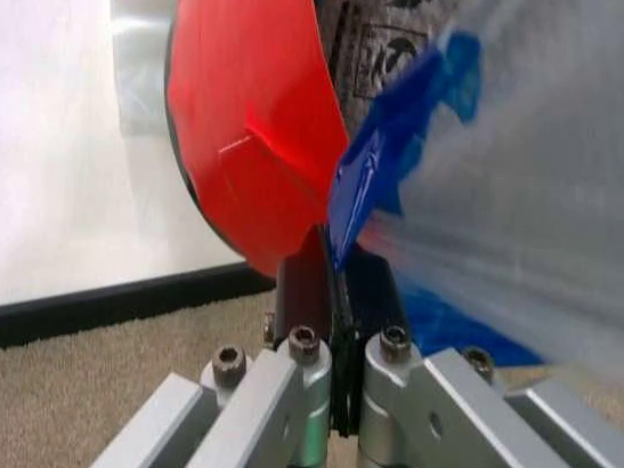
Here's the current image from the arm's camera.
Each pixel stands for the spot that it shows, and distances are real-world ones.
Estimate the distance that separates the spot at pixel 131,62 and the spot at pixel 71,215.
=> approximately 16.6cm
Guess how far the spot at pixel 75,208 is from the lens.
=> approximately 39.4cm
If I'm looking through this camera, how far away is the spot at pixel 131,62?
=> approximately 31.7cm
Nearer to camera: the spot at pixel 32,252, or the spot at pixel 53,21?
=> the spot at pixel 53,21
Answer this for the image: the spot at pixel 167,3 closer to the camera than the spot at pixel 178,215? (Y/N)
=> Y
Camera-to-spot at pixel 71,215 range?
=> approximately 39.5cm
Estimate the true distance between the spot at pixel 178,215 and the spot at pixel 53,21.
=> approximately 19.8cm
